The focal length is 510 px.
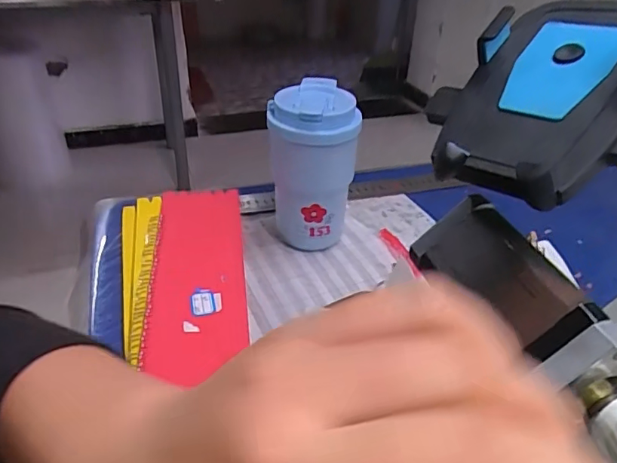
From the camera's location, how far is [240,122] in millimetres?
2112

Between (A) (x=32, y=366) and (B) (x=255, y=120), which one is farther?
(B) (x=255, y=120)

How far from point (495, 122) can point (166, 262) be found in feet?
1.539

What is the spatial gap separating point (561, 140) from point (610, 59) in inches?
1.68

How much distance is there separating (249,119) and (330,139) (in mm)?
1710

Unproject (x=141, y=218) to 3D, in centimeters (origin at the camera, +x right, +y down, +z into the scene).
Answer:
(-17.2, -1.4, 52.4)

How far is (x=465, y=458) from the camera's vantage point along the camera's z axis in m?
0.095

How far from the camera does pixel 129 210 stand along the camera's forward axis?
541mm

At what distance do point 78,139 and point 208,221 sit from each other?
5.565ft

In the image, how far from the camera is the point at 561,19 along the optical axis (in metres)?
0.227

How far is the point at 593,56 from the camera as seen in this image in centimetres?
20.9

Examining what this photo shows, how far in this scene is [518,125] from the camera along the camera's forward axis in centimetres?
21.0

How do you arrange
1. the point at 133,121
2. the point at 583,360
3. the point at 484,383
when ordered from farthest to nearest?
the point at 133,121 > the point at 583,360 > the point at 484,383

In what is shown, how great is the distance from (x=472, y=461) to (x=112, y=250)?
47.4 cm

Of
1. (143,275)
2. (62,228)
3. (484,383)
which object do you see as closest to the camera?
(484,383)

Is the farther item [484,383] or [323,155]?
[323,155]

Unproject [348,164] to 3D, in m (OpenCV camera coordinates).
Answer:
(0.037, -0.063, 0.477)

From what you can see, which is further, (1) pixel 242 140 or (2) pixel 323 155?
(1) pixel 242 140

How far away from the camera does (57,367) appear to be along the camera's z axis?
8.75 inches

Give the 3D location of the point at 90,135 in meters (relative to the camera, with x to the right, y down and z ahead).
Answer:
(-0.849, -0.375, 1.987)

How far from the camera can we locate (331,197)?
1.631 feet

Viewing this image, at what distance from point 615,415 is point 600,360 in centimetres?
1.7

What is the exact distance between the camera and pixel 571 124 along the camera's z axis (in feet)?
0.652
